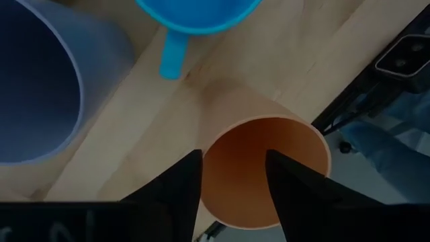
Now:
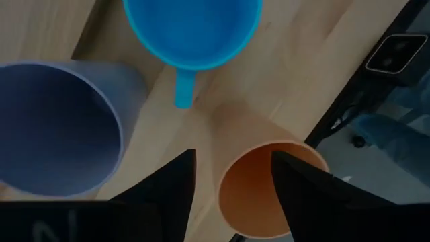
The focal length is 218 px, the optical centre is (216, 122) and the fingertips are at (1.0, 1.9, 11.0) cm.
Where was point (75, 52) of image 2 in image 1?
out of view
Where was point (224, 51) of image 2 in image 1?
[224, 18]
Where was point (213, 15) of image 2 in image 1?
out of view
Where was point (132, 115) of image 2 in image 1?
[108, 81]
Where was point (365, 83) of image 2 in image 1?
[371, 84]
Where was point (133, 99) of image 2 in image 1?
[114, 64]
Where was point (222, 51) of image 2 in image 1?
[223, 18]
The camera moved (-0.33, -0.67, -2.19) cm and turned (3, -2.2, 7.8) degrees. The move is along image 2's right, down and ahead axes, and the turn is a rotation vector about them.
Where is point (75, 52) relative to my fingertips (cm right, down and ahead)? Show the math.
Same point in image 1: out of view, so can't triangulate
Depth by eye ≈ 19.5 cm
Right of the camera ≈ -12.8 cm
Down from the camera ≈ -6.3 cm
Offset = (right, down, depth) - fingertips = (-12.8, -6.3, 19.5) - (1.0, 1.9, 11.0) = (-13.8, -8.2, 8.5) cm
Between the fingers? no
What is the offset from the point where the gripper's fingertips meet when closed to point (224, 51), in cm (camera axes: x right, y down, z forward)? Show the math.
Same point in image 1: (224, 18)
Lens distortion: small
With the camera's turn undone = (224, 18) rotated by (-3, 2.2, -7.8) degrees = (219, 31)
Disparity in y = 31 - 51 = -20 px
Pixels from centre = 31 - 122 = -91 px
Depth = (focal length · move down - pixels from centre · move ahead) / disparity = (218 · (-0.67) - (-91) · (-2.19)) / (-20) = (-146.06 - 199.29) / (-20) = -345.35 / (-20) = 17.3 cm
Right of the camera = (x - centre x) · depth / focal length = (224 - 216) · 17.3 / 218 = 0.6 cm
Down from the camera = (y - centre y) · depth / focal length = (51 - 122) · 17.3 / 218 = -5.6 cm
Offset = (right, down, depth) - fingertips = (0.6, -5.6, 17.3) - (1.0, 1.9, 11.0) = (-0.4, -7.5, 6.3) cm
Between the fingers? no
